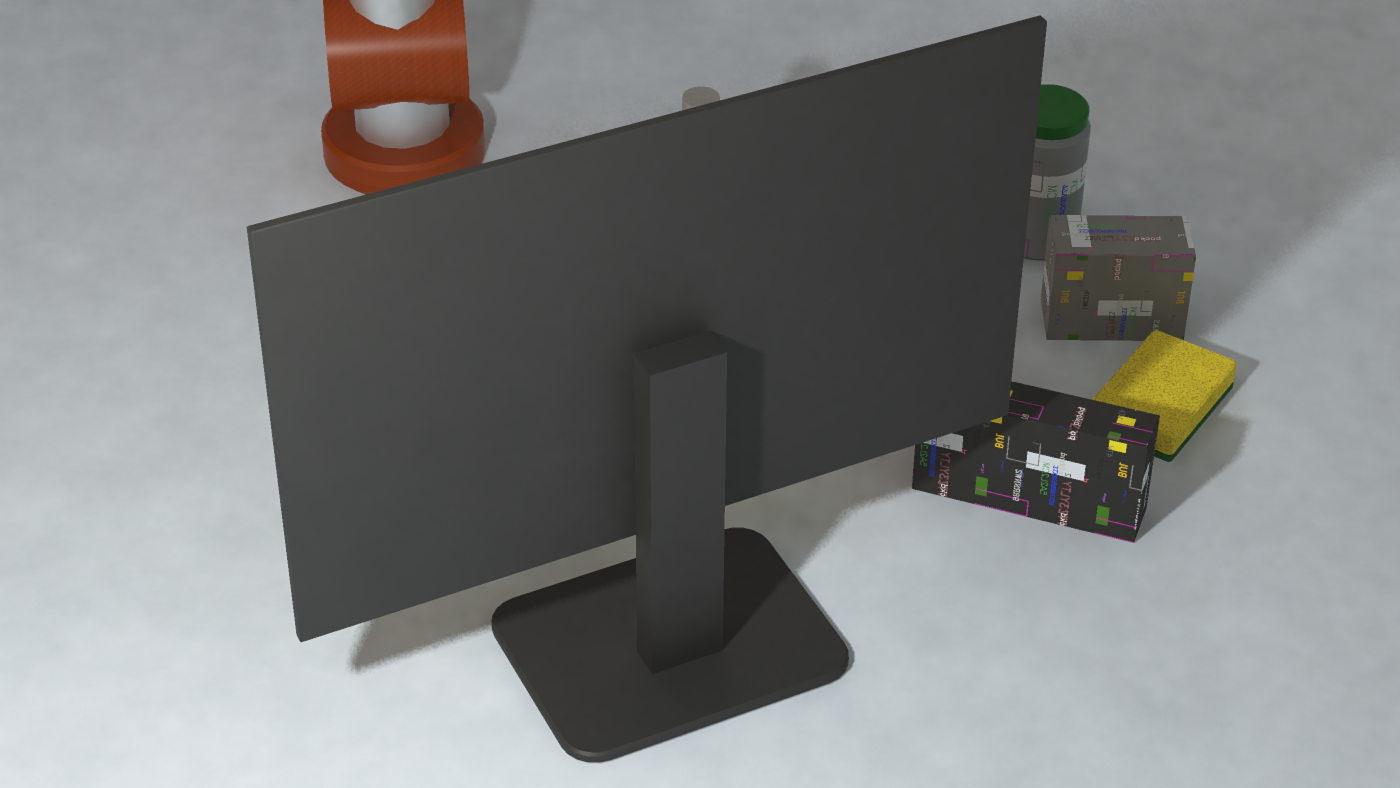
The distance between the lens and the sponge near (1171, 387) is 7.1ft.
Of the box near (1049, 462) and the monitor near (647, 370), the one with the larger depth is the box.
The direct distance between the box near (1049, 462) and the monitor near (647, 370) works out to 1.3ft.
